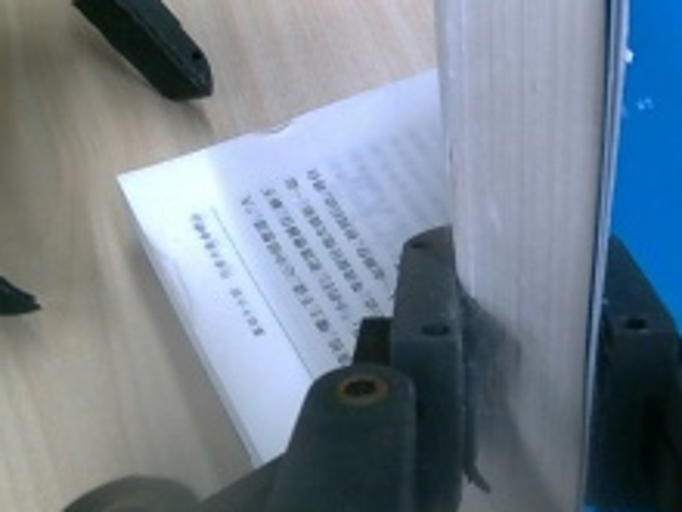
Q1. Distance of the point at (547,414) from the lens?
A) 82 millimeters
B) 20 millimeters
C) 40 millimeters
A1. A

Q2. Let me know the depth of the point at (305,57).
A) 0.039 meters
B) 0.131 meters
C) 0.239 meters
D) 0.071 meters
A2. C

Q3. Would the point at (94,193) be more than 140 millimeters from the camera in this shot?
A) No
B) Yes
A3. B

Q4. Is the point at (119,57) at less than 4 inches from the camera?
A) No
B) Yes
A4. A

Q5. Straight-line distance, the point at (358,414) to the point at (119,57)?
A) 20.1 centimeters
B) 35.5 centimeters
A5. A

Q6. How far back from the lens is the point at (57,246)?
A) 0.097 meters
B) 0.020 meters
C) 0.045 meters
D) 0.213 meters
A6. D

